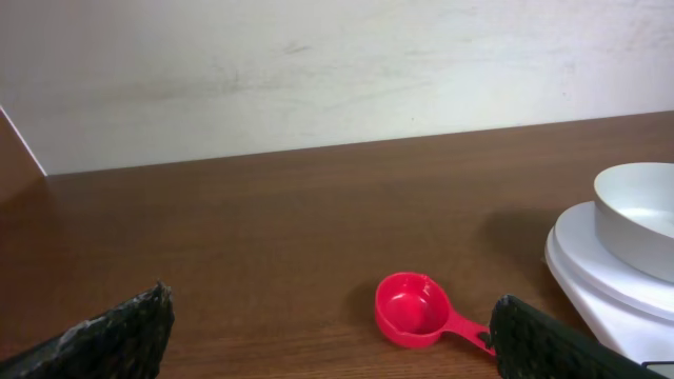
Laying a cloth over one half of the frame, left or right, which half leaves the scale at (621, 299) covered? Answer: Right
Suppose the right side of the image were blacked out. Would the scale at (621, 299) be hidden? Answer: Yes
